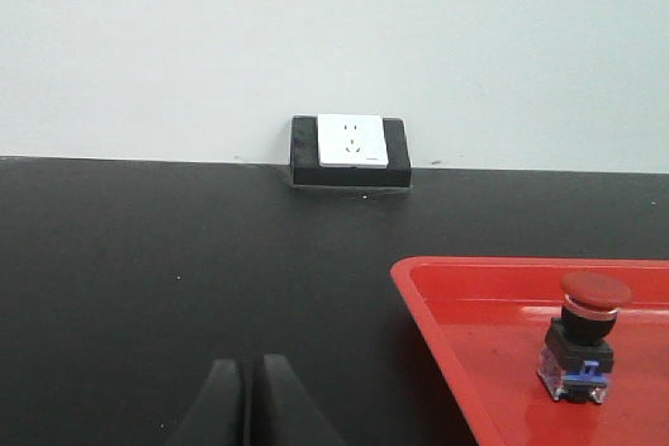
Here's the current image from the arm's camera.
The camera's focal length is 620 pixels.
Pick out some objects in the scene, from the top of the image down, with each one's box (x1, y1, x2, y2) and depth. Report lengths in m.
1. white power outlet: [317, 114, 389, 169]; 0.787 m
2. red emergency stop button: [561, 271, 632, 310]; 0.363 m

